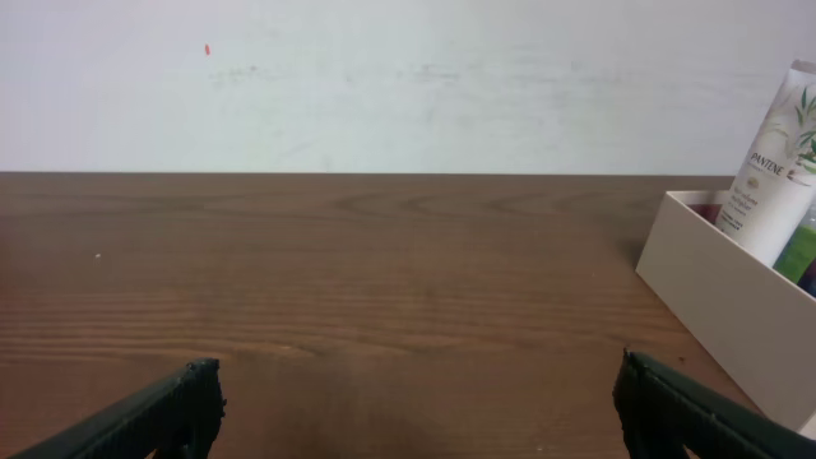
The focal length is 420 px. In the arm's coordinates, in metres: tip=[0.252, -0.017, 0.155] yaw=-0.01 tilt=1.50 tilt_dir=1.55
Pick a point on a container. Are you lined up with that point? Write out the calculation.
Container: at (727, 300)
Going straight down, the gripper lands: below the image
Error right in the image ≈ 0.248 m
Error up in the image ≈ 0.177 m
Image right, in the arm's axes = (cos(yaw), sin(yaw)) = (cos(-0.01), sin(-0.01)) = (1.000, -0.010)
Image up, in the arm's axes = (-sin(yaw), cos(yaw)) = (0.010, 1.000)
Move = error right × image right + error up × image up = 0.248 × (1.000, -0.010) + 0.177 × (0.010, 1.000) = (0.250, 0.175) m
New position = tip + move = (0.252, -0.017) + (0.250, 0.175) = (0.502, 0.158) m
Distance to move = √(0.250² + 0.175²) = 0.305 m
Lined up (within 0.02 m)? 0.305 ≥ 0.02, so no
